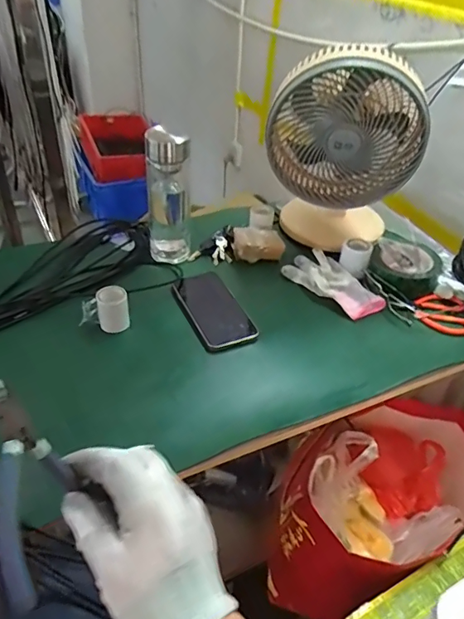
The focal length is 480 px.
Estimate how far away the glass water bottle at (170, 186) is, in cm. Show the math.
Opposite edges: (162, 126), (162, 263)
Real size ≈ 21.5 cm
Size in the image = 263 − 126 = 137 px
Distance from the camera = focal length × real size / size in the image = 480 × 21.5 / 137 = 75.3 cm
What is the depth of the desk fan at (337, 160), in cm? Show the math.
Opposite edges: (339, 44), (339, 251)
Real size ≈ 33.1 cm
Size in the image = 251 − 44 = 207 px
Distance from the camera = focal length × real size / size in the image = 480 × 33.1 / 207 = 76.8 cm
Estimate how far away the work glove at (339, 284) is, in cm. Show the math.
Opposite edges: (295, 257), (378, 312)
Real size ≈ 15.5 cm
Size in the image = √((378 − 295)² + (312 − 257)²) = 100 px
Distance from the camera = focal length × real size / size in the image = 480 × 15.5 / 100 = 74.4 cm
